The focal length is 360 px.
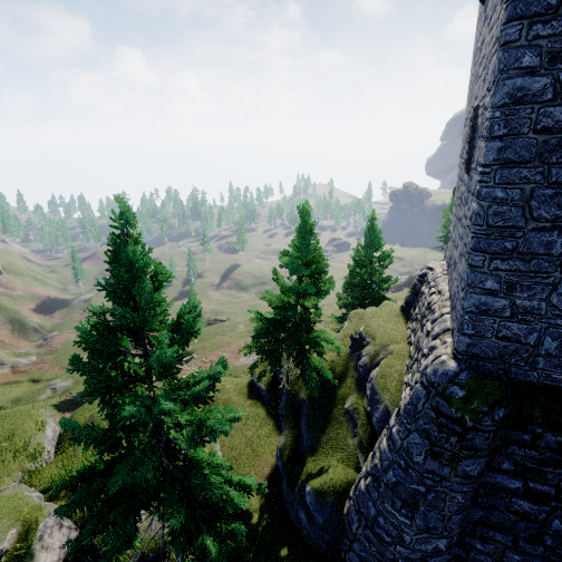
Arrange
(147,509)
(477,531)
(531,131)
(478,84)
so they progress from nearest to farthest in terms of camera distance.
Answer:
(531,131) < (147,509) < (477,531) < (478,84)

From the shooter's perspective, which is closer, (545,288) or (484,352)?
(545,288)

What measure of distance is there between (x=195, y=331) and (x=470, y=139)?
389 inches

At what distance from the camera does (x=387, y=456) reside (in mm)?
11302

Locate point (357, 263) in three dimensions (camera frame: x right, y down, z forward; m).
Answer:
(6.96, -1.67, 33.84)

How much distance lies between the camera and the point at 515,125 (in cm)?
809

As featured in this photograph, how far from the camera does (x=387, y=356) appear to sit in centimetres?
1625

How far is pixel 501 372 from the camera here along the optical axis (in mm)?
9935

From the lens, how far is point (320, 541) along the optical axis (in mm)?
13037

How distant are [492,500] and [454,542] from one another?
166cm

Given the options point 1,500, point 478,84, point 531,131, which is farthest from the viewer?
point 1,500

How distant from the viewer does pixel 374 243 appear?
32153 mm

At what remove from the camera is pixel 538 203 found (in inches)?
332

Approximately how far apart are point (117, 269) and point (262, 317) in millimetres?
9830

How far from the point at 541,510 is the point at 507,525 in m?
0.99

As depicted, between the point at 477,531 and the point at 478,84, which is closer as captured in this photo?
the point at 477,531

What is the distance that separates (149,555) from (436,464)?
10.5m

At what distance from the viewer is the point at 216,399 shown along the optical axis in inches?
874

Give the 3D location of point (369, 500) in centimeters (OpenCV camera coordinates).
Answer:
(270, 681, 1160)

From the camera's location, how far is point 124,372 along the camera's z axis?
9.20 m

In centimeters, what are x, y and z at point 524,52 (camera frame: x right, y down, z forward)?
(503, -476, 764)

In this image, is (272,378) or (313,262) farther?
(272,378)

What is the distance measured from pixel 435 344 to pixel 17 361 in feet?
235
